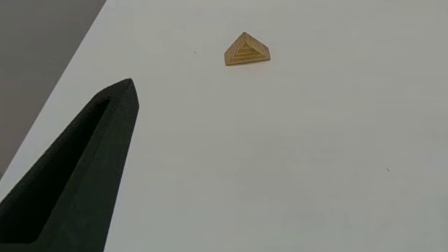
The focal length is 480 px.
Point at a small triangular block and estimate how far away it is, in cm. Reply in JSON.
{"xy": [246, 52], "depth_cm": 50.0}
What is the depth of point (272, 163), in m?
0.393
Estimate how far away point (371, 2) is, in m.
0.587
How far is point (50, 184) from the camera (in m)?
0.087
